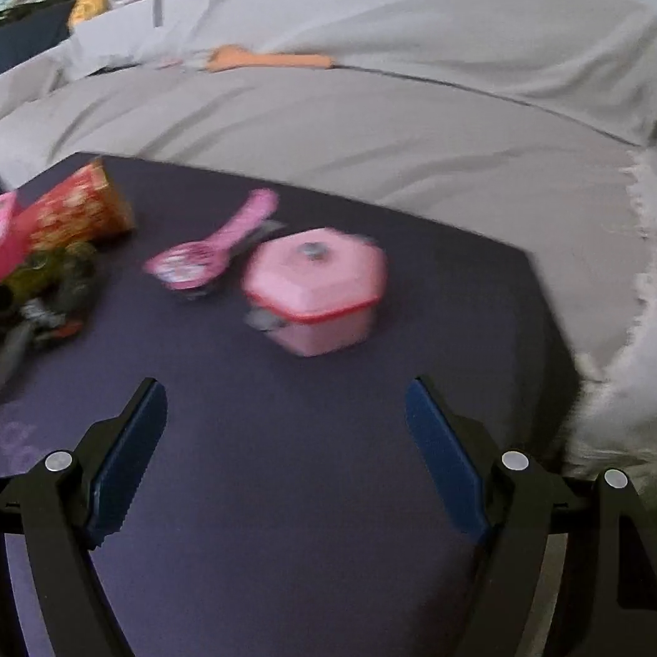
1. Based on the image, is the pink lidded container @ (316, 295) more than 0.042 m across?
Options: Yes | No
Yes
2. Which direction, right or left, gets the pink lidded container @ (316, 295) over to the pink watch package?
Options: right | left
left
